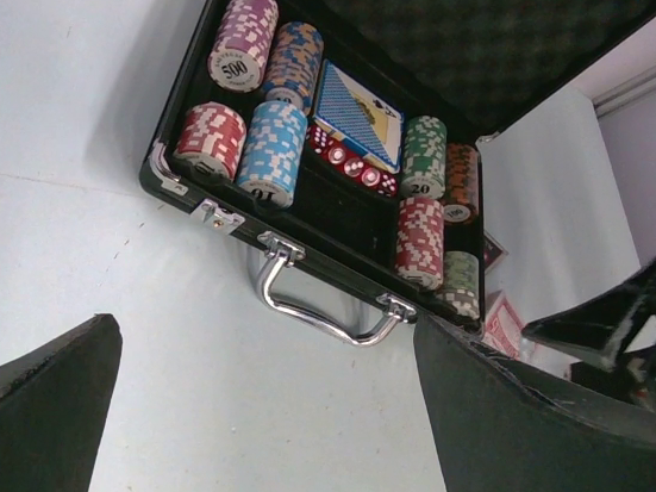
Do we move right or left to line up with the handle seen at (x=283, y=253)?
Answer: right
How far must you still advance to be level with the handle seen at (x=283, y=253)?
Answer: 0.133 meters
